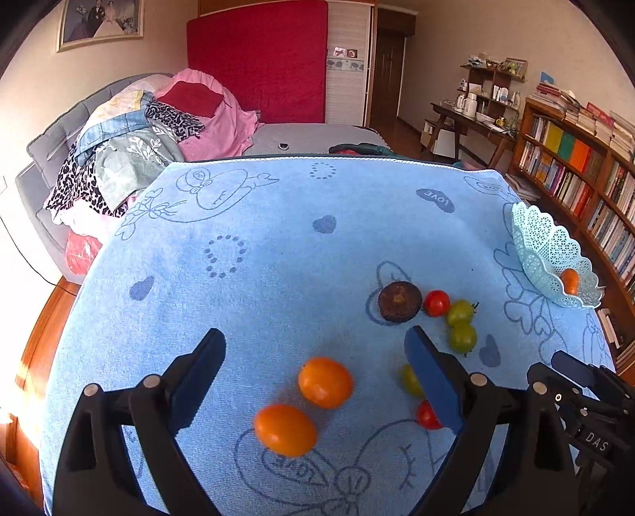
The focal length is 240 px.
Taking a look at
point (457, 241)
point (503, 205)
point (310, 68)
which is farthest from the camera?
point (310, 68)

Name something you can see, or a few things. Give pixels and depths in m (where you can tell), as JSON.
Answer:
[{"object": "blue cloth", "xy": [278, 258], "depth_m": 0.265}, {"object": "bed", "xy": [301, 139], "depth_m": 1.618}, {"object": "red tomato", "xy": [437, 302], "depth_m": 0.213}, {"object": "basket", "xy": [551, 255]}, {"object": "dark brown fruit", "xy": [398, 302], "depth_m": 0.211}]

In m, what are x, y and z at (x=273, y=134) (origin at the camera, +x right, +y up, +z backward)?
(-0.323, 1.004, -1.715)

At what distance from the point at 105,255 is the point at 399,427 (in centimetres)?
39.5

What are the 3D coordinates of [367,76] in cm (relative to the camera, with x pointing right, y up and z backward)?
(71.2, 250.9, -252.4)

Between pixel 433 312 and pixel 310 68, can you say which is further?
pixel 310 68

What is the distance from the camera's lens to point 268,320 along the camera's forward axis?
21.4 cm

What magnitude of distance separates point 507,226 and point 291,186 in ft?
1.25

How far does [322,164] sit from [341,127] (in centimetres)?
181.7

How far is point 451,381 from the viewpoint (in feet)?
0.22

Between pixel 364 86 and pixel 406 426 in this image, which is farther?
pixel 364 86

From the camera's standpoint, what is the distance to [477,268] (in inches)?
10.53

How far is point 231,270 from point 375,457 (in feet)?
0.74

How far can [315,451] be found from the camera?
14.0 cm

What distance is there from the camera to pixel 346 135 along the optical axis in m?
1.73

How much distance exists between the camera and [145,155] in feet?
2.28

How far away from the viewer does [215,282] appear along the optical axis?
0.24 m

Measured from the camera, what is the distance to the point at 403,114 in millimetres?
4100
